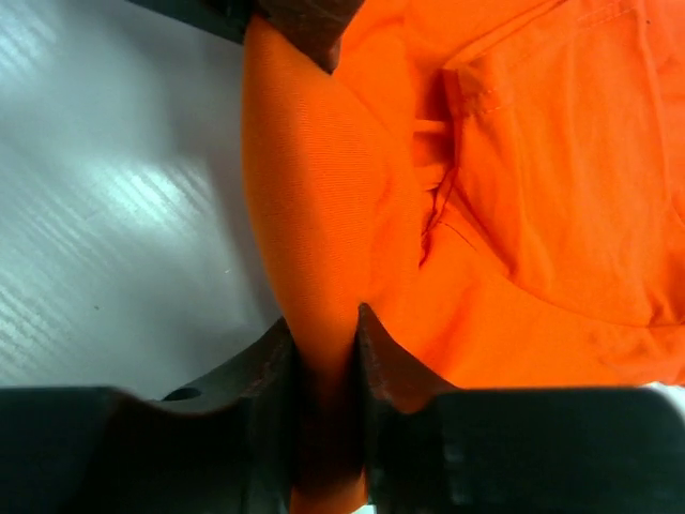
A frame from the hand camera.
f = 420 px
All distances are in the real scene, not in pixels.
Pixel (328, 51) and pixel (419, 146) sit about 74 millimetres from each other.
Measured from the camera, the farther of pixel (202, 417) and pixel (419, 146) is pixel (419, 146).
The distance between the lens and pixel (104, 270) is 132 millimetres.
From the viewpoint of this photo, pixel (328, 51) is 112 millimetres away.
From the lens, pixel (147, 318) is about 138 millimetres away.
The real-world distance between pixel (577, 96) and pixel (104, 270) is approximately 226 millimetres.
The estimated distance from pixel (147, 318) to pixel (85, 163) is 52 millimetres.
